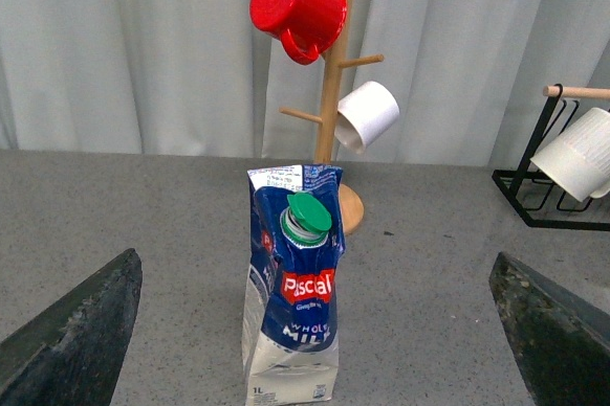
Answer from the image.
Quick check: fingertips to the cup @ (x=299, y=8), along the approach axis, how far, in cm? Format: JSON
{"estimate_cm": 33.2}
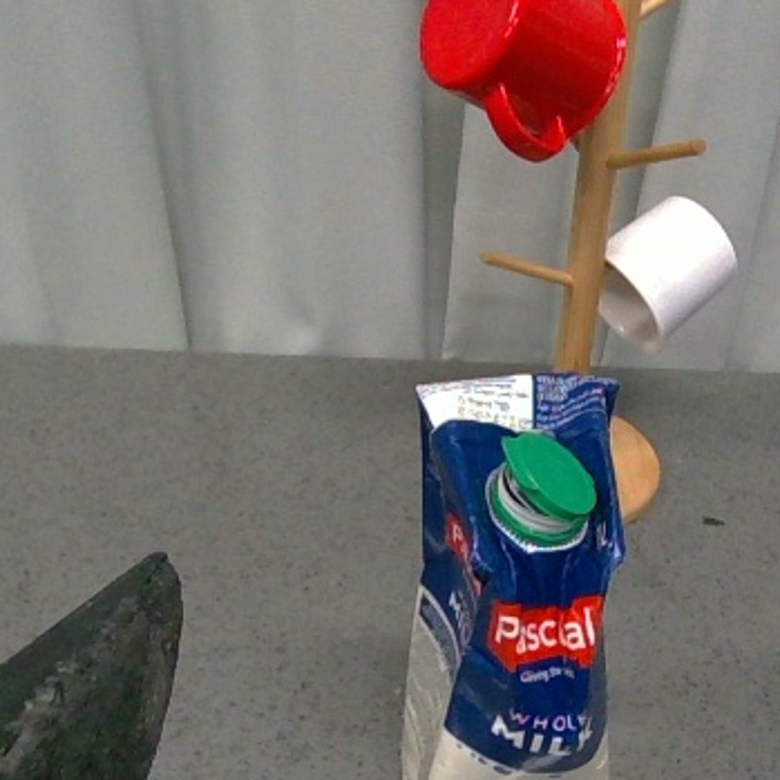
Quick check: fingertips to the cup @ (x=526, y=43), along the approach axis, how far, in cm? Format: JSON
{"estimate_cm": 33.3}
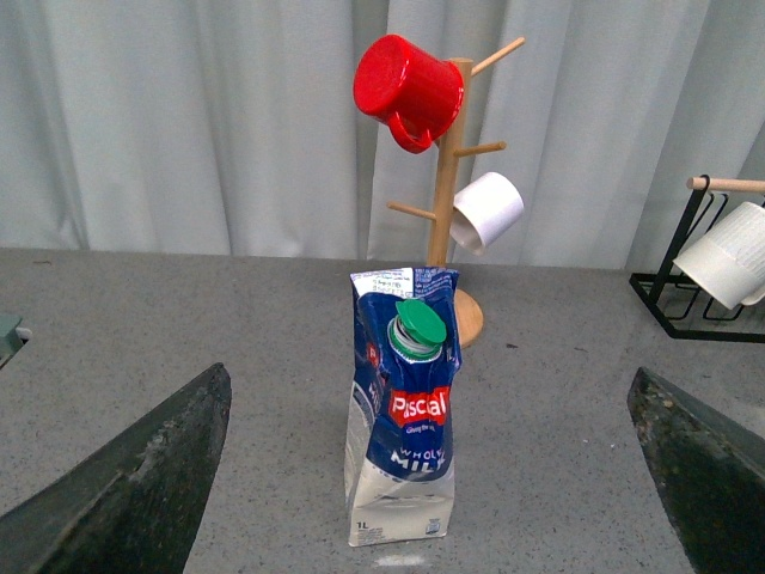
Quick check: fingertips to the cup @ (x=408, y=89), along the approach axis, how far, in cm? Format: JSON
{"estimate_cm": 33.2}
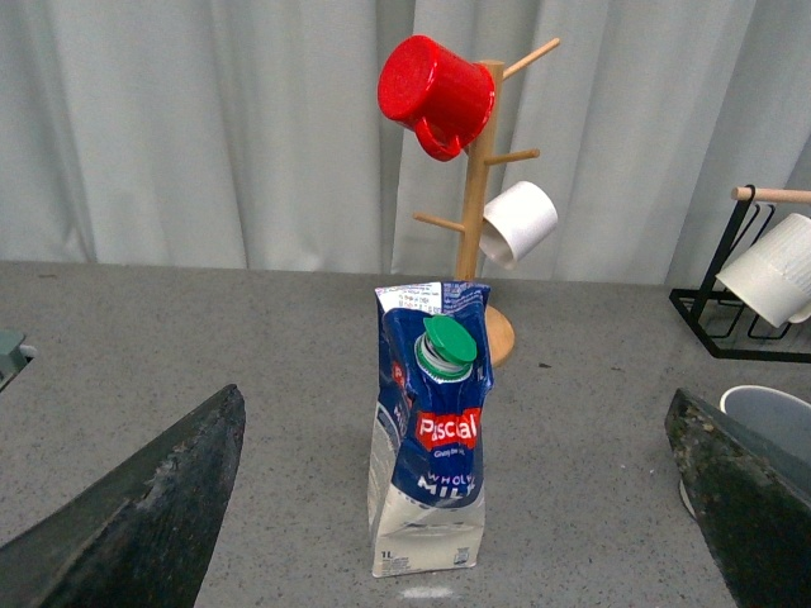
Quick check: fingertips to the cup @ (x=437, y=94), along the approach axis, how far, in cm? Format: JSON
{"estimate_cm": 33.3}
